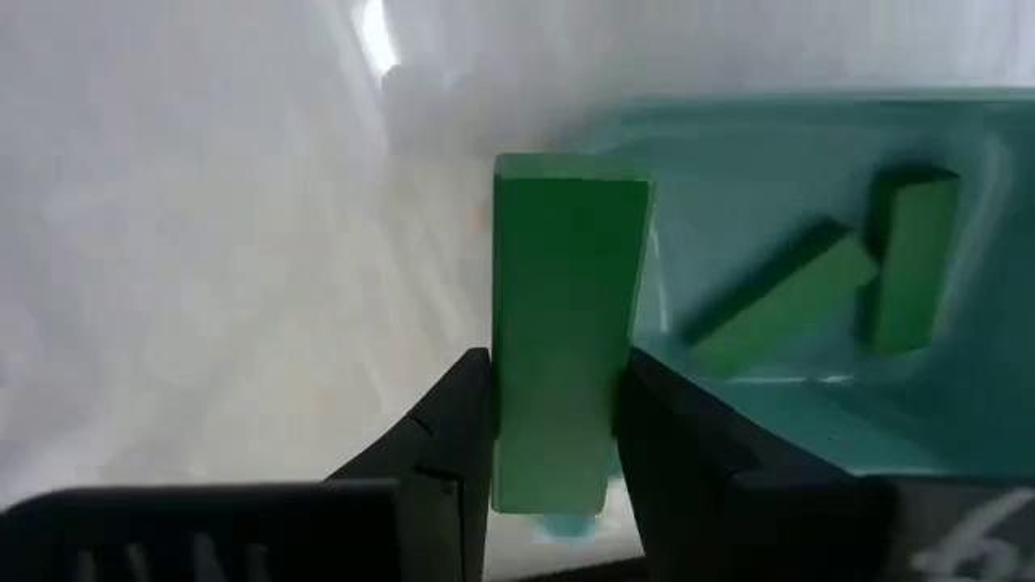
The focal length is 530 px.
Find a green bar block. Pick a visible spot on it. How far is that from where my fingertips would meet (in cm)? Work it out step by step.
Where the fingertips would meet: at (566, 379), depth ≈ 10.9 cm
Green bar block: at (565, 291), depth ≈ 9.0 cm
Ahead = object depth − fingertip depth = 9.0 − 10.9 = -1.9 cm
Right of the fingertips ≈ -0.2 cm
Down from the fingertips ≈ -1.8 cm
Straight-line distance = √(ahead² + right² + down²) = √((-1.9)² + (-0.2)² + (-1.8)²) = 2.6 cm
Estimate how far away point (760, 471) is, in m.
0.06
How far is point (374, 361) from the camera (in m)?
0.24
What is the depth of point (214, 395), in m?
0.25
